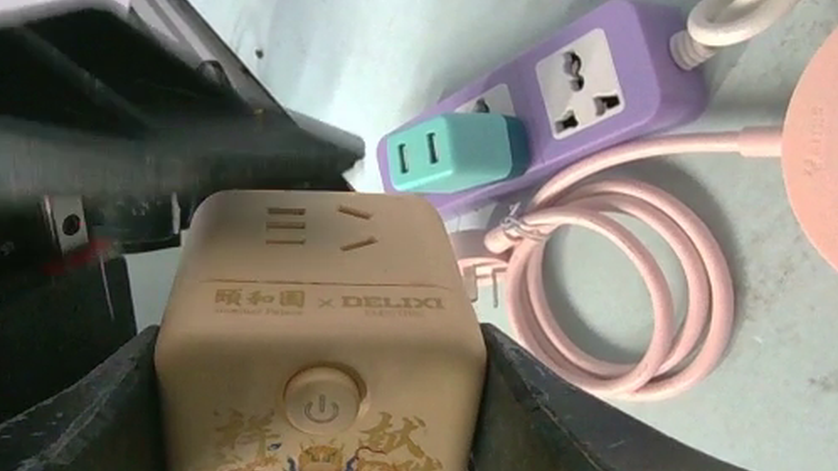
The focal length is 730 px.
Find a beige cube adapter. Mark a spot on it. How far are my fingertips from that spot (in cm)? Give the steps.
Where the fingertips would meet: pixel (322, 337), depth ≈ 14.9 cm
Beige cube adapter: pixel (322, 357), depth ≈ 11.6 cm
Forward = object depth − fingertip depth = 11.6 − 14.9 = -3.3 cm
Right of the fingertips ≈ 0.0 cm
Down from the fingertips ≈ -0.1 cm
Distance = √(forward² + right² + down²) = √((-3.3)² + 0.0² + (-0.1)²) = 3.3 cm
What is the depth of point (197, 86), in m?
0.158
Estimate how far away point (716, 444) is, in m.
0.279
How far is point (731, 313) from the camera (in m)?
0.266
